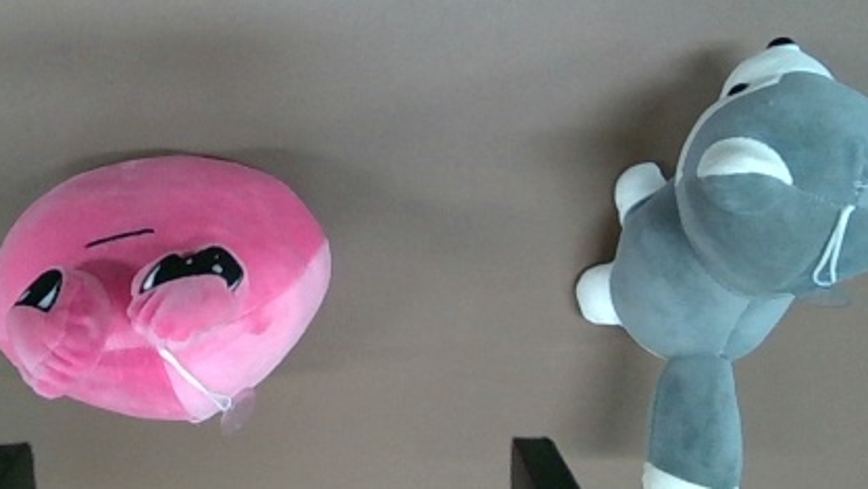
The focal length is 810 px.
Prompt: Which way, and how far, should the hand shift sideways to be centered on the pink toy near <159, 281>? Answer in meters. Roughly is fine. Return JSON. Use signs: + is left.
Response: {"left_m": 0.06}

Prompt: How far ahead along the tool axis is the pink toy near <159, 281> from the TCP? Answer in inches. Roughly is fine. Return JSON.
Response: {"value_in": 7}

